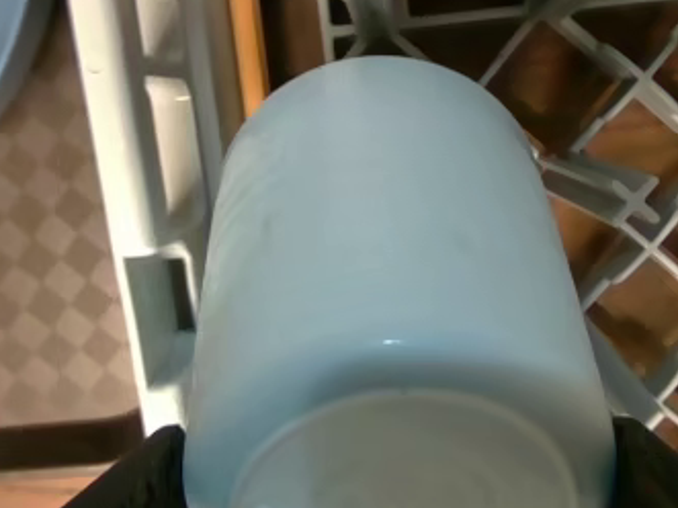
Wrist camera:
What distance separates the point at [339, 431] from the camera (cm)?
7.6
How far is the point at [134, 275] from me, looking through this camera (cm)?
14.2
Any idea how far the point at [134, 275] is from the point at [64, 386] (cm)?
13.6
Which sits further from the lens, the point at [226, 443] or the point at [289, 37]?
point at [289, 37]
